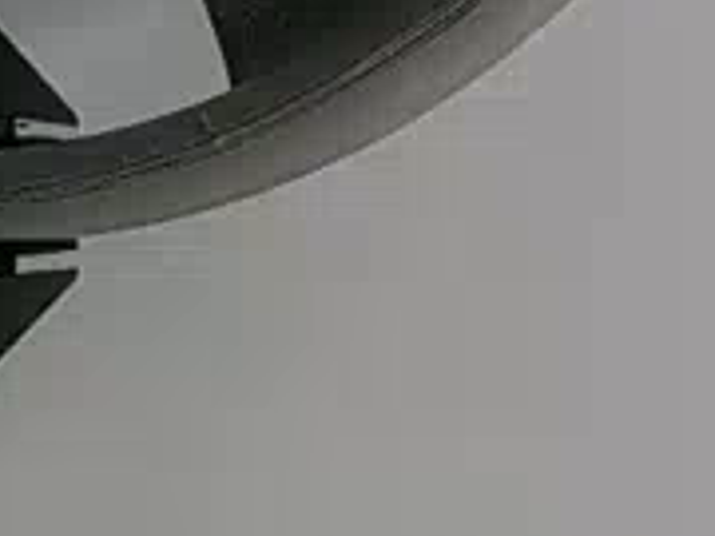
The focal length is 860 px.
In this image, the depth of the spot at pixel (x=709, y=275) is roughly 0.352 metres.
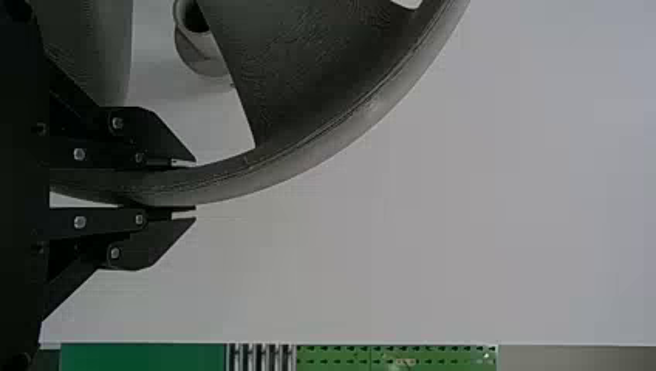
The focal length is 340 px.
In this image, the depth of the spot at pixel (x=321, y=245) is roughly 0.354 metres.
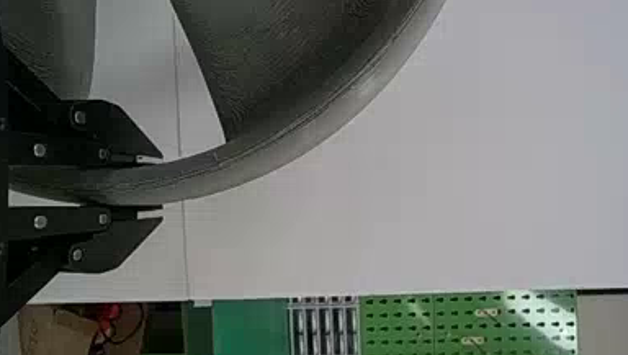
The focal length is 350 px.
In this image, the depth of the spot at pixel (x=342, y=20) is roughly 0.136 metres.
